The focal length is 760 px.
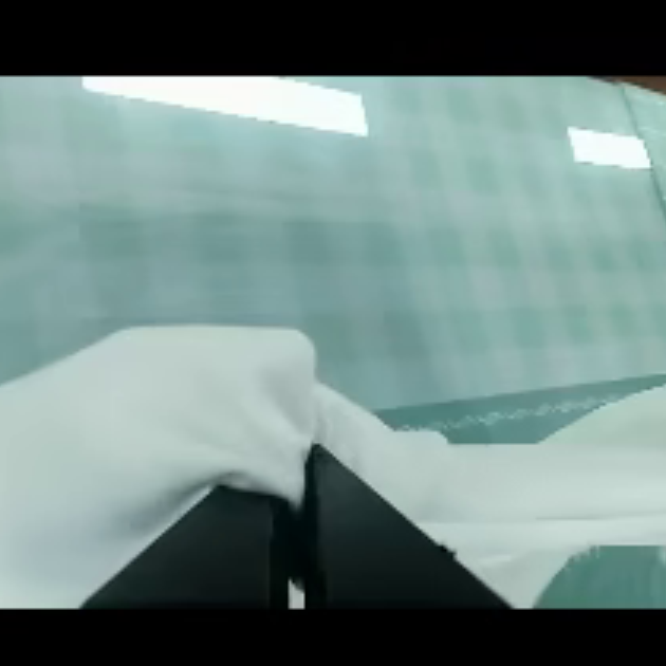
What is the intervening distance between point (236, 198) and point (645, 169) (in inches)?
21.59

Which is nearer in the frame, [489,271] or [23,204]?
[23,204]

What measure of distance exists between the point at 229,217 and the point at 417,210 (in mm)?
185

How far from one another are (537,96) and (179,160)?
1.451 feet

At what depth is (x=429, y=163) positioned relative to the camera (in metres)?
0.695

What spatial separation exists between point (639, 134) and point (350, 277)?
498mm

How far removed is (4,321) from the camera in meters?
0.437

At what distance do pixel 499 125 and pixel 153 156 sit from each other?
0.380m

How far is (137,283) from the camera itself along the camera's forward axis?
1.620 ft

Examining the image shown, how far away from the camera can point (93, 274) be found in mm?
479

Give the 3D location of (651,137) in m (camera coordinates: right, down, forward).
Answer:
(0.377, -0.231, 0.920)

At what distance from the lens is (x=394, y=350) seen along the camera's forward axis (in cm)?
59.6

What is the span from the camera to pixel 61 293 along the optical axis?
46.3cm

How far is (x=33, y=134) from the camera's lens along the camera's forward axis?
0.492m

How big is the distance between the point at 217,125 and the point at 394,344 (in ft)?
0.708

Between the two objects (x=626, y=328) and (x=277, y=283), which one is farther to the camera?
(x=626, y=328)

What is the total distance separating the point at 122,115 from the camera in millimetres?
535

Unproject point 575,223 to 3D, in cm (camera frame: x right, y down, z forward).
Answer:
(24.6, -11.1, 78.5)

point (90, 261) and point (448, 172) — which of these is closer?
point (90, 261)

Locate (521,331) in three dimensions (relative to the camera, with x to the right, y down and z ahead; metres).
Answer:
(0.168, -0.001, 0.687)

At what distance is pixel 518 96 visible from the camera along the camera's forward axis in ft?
2.625
